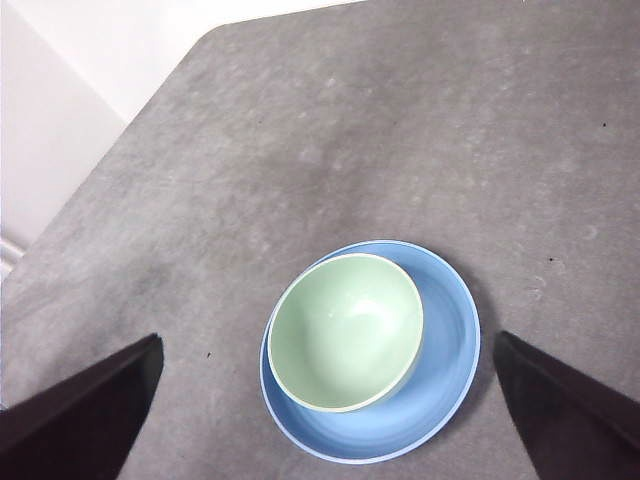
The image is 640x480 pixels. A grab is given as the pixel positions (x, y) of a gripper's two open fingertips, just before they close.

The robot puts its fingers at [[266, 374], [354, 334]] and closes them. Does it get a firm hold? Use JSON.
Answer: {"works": true}

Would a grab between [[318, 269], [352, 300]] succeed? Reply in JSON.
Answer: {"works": true}

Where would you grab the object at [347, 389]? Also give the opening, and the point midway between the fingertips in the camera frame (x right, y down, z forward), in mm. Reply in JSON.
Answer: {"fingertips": [[286, 404], [349, 342]], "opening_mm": 74, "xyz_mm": [-9, 115, 387]}

